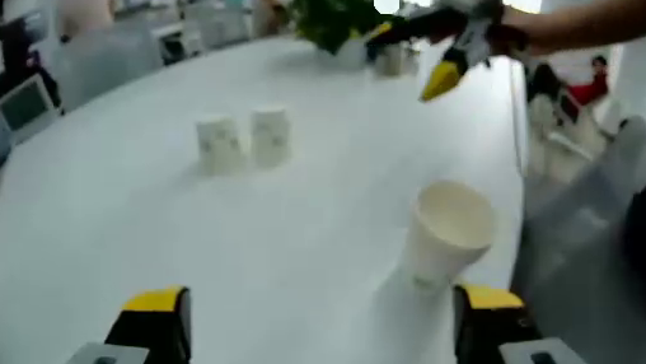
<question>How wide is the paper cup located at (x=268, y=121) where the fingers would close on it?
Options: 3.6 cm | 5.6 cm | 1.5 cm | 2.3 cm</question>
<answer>5.6 cm</answer>
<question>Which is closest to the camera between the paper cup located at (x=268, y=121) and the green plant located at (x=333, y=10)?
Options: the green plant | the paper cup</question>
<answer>the paper cup</answer>
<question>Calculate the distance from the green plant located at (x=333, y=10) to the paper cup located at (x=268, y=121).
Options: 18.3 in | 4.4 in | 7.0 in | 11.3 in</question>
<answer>18.3 in</answer>
